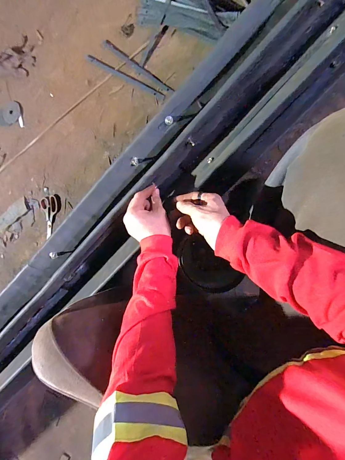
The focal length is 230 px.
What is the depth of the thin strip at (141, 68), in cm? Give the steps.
Endpoints: (103, 42), (171, 92)
Physical size ~ 27.9 cm
Size in pixels = sqrt((171 - 103)**2 + (92 - 42)**2) = 84 px
Distance = focal length * physical size / size in pixels = 230 * 27.9 / 84 = 76.4 cm
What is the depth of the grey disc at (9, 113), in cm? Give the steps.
Endpoints: (10, 101), (10, 125)
Physical size ~ 9.4 cm
Size in pixels = 125 - 101 = 24 px
Distance = focal length * physical size / size in pixels = 230 * 9.4 / 24 = 90.1 cm
